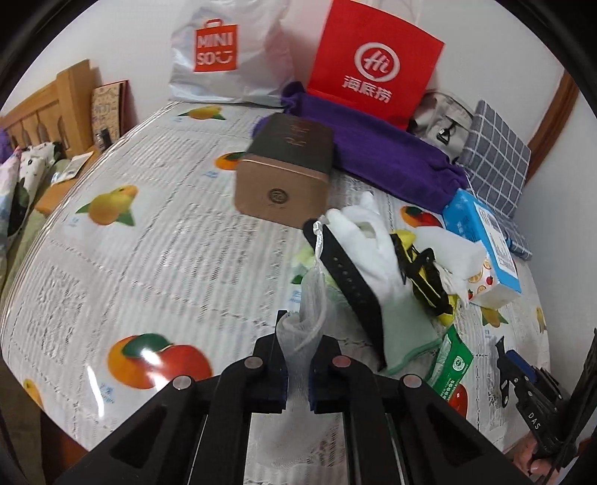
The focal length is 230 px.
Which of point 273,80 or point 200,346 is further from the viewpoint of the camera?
point 273,80

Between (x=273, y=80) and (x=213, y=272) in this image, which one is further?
(x=273, y=80)

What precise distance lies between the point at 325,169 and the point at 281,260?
0.087 metres

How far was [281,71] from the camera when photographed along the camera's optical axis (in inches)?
12.39

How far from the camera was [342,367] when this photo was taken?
0.072 metres

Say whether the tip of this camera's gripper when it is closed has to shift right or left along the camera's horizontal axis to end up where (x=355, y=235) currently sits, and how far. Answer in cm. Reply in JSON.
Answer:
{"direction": "right", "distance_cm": 4.7}

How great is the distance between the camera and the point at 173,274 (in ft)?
0.544

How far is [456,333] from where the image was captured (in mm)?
184

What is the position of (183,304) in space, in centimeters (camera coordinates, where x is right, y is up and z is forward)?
(-8.4, -3.4, 15.6)

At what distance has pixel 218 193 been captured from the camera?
0.224 metres

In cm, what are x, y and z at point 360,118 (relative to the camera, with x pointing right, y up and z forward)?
(13.1, 28.3, 38.5)

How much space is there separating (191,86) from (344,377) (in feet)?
1.603

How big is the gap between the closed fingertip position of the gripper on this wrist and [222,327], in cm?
5.9

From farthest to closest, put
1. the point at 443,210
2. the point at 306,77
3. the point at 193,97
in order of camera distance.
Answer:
the point at 306,77 → the point at 193,97 → the point at 443,210

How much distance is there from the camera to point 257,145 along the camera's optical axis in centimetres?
18.2

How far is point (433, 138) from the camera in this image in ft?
1.280

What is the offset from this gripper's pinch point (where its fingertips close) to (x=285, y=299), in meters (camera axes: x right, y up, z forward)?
(-0.007, 0.004, 0.048)

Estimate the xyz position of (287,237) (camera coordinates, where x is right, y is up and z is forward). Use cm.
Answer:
(-0.7, 2.0, 21.2)

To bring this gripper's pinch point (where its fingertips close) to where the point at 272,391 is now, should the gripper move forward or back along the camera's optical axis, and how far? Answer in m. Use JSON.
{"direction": "back", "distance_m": 0.065}

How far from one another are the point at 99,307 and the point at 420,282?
265mm

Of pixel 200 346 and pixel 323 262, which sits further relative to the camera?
pixel 323 262

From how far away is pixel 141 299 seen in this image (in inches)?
5.83

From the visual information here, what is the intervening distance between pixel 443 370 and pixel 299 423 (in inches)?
5.34

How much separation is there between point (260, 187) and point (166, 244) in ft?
0.314

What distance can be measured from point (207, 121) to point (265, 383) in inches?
14.86

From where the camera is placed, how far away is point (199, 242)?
188 mm

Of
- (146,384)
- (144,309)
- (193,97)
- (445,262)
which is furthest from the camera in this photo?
(193,97)
